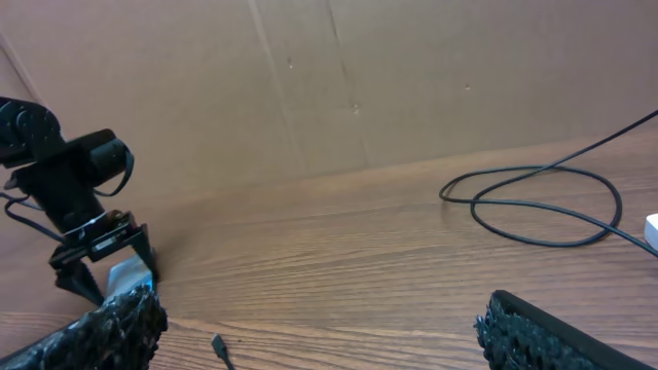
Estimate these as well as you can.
Between the spot at pixel (620, 102) and the spot at pixel (381, 339), the greater distance from the camera belongs to the spot at pixel (620, 102).
From where the picture was taken, the spot at pixel (168, 184) is about 85.3 centimetres away.
The actual distance between the spot at pixel (341, 239) and the spot at pixel (168, 184) is close to 58.4 centimetres.
Of the pair the spot at pixel (563, 148) and the spot at pixel (534, 228), the one farther out is the spot at pixel (563, 148).
Measured from the camera, the spot at pixel (242, 130) is 71.4 centimetres away.
Measured point to point, the spot at pixel (563, 148) and the spot at pixel (242, 130) are 58.5 centimetres apart.
From where the picture was taken, the spot at pixel (341, 239) is about 46.2 centimetres away.
The straight-line distance between the spot at pixel (620, 102) and the spot at pixel (381, 339) is 50.3 centimetres.
